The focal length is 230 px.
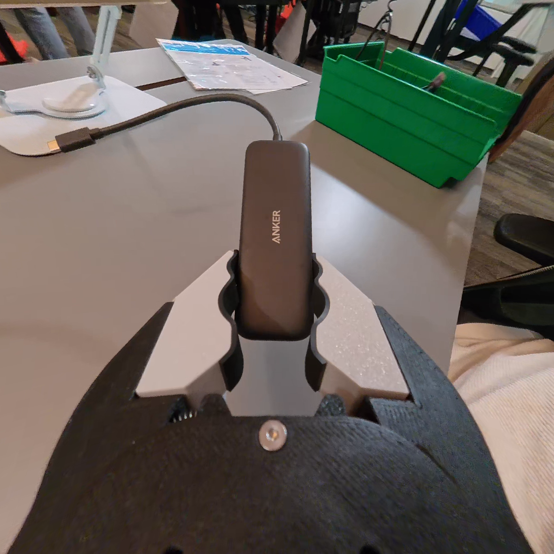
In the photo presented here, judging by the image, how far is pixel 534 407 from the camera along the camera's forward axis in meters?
0.176

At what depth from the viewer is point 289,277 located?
0.399 feet

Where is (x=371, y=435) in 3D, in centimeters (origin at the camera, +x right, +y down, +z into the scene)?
(2.0, 3.4, 5.0)

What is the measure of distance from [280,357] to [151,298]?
0.120 meters

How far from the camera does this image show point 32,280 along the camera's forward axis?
19.0 cm

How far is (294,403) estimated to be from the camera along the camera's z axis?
17.0 cm

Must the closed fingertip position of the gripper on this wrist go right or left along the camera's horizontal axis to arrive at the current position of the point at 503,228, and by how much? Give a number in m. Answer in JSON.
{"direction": "right", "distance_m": 0.344}

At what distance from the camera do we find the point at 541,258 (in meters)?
0.334

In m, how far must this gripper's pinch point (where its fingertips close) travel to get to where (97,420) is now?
0.117

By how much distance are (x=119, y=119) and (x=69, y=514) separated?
44.5 centimetres

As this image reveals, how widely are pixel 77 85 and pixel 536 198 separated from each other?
3.096 m

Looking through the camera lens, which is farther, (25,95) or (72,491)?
(25,95)

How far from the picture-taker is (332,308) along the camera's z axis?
0.300 ft

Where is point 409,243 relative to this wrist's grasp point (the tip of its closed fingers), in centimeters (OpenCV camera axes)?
(16.7, -2.8, 14.0)

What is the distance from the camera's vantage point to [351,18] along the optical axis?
9.220 ft

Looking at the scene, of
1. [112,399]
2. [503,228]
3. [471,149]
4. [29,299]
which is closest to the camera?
[112,399]

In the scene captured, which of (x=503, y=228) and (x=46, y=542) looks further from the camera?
(x=503, y=228)

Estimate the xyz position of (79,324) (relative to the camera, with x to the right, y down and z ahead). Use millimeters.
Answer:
(-150, 36, 177)

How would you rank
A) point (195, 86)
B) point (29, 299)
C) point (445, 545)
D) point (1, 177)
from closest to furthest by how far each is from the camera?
point (445, 545)
point (29, 299)
point (1, 177)
point (195, 86)

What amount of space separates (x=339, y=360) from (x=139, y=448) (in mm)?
54

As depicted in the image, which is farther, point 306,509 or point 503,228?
point 503,228

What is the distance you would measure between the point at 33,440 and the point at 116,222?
0.183m

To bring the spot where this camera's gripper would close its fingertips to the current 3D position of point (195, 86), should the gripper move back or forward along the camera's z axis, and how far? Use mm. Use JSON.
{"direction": "forward", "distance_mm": 294}

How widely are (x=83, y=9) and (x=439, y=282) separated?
16.352 feet

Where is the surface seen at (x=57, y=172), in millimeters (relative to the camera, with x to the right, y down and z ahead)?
(-250, -119, 264)

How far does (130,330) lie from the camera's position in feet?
0.593

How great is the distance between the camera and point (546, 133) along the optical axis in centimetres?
292.8
